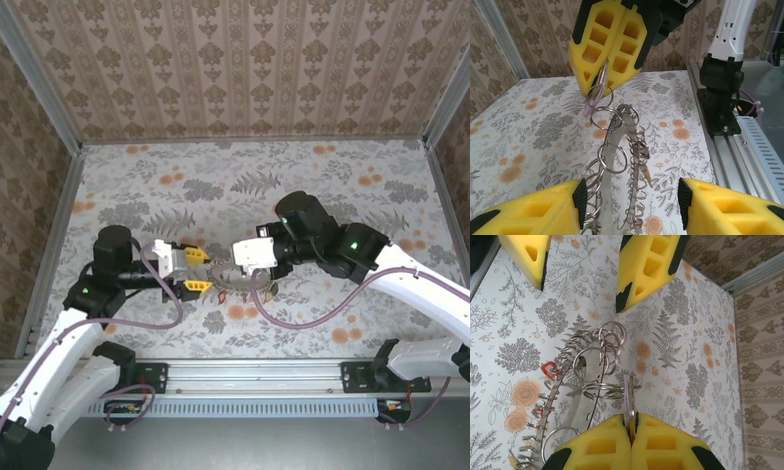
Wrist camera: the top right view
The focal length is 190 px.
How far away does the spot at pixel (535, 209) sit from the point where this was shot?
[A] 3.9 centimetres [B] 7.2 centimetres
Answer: [B]
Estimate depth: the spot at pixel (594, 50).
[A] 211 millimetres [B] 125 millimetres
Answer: [B]
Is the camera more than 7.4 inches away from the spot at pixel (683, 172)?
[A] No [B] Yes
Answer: [B]
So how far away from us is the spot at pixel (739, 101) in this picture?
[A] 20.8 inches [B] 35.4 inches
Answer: [A]
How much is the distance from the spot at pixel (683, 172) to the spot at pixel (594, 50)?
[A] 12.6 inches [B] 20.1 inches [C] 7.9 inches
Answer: [A]
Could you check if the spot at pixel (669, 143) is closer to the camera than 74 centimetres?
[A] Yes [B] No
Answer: [A]
